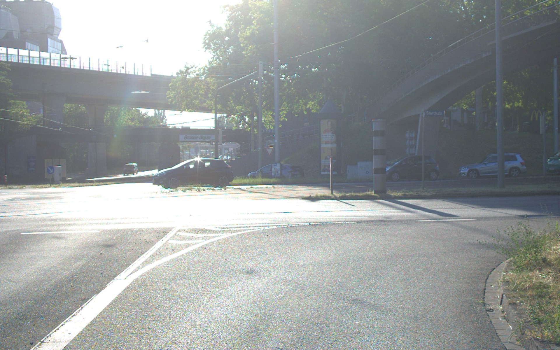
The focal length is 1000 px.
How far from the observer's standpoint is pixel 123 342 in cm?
806

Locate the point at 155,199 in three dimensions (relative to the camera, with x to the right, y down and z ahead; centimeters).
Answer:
(-392, 89, 3193)

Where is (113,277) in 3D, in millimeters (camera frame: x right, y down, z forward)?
(-2043, 1305, 12370)

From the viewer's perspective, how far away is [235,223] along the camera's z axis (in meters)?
21.5

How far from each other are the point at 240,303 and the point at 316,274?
255 centimetres

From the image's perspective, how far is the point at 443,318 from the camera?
31.1ft

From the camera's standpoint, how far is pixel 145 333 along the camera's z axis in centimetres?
833

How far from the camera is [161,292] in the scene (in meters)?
10.9

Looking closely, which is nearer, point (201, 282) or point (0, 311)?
point (0, 311)

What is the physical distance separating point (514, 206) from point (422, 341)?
67.6 ft

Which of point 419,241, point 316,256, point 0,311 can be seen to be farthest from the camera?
point 419,241

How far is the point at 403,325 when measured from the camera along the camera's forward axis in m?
9.01

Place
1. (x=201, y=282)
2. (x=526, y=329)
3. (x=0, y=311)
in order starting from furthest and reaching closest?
1. (x=201, y=282)
2. (x=0, y=311)
3. (x=526, y=329)

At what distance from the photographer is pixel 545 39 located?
43821 mm

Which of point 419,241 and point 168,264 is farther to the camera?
point 419,241

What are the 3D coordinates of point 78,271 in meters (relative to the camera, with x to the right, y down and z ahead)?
(-2.60, 1.30, 13.01)

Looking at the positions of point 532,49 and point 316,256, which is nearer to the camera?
point 316,256

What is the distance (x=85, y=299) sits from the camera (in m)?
10.6

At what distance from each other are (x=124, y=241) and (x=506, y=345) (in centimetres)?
1018

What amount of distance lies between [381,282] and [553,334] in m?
4.17

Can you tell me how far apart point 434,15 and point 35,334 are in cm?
6706

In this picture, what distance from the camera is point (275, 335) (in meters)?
8.51

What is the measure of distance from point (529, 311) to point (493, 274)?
3.88 m
